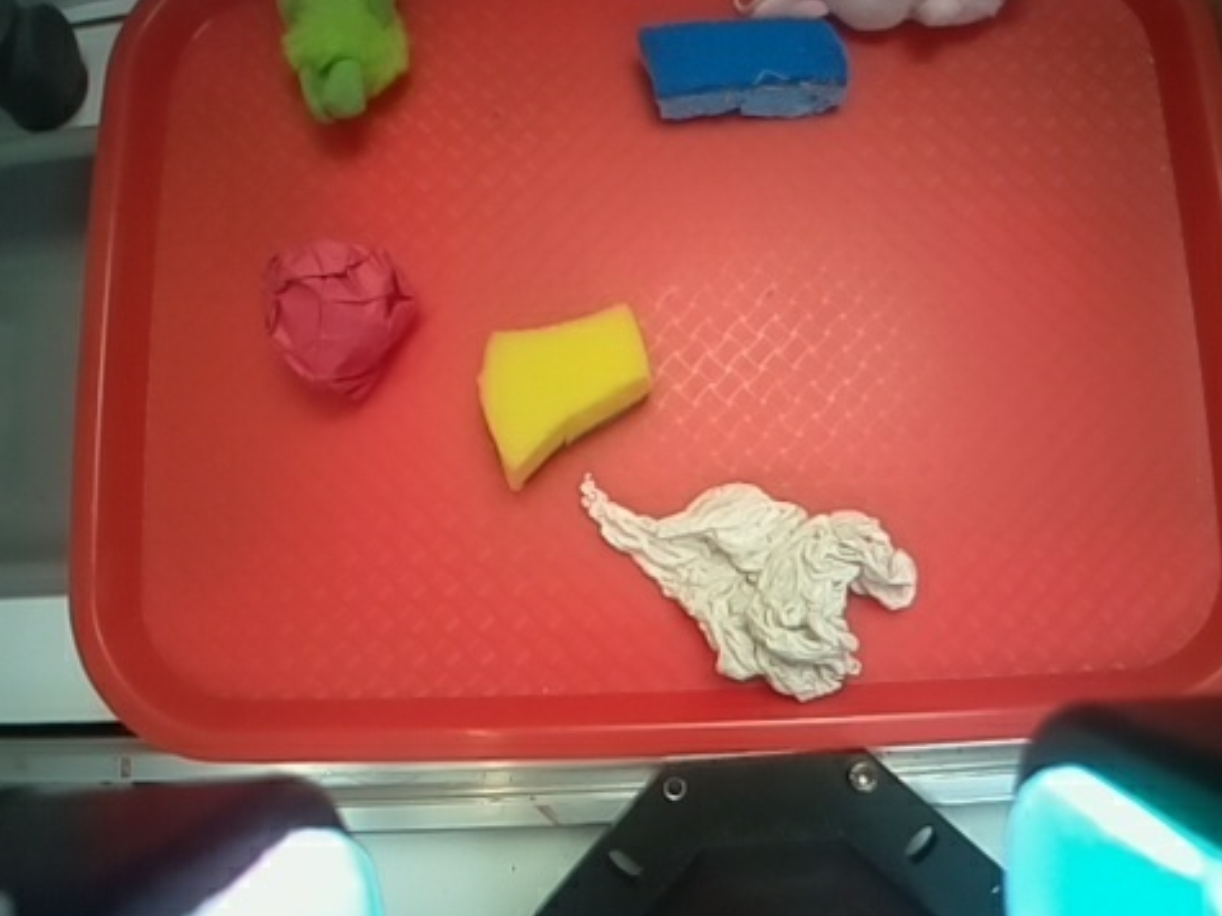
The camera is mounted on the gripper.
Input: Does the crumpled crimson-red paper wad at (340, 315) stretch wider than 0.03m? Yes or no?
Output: yes
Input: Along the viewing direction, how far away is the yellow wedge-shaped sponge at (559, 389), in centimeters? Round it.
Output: approx. 26cm
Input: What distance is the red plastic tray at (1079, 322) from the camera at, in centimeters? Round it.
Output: approx. 30cm
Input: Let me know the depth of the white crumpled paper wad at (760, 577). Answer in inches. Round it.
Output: approx. 10in
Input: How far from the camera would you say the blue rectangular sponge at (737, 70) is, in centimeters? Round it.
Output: approx. 29cm
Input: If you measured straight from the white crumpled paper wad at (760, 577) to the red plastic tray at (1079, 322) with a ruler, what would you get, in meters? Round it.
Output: approx. 0.15m
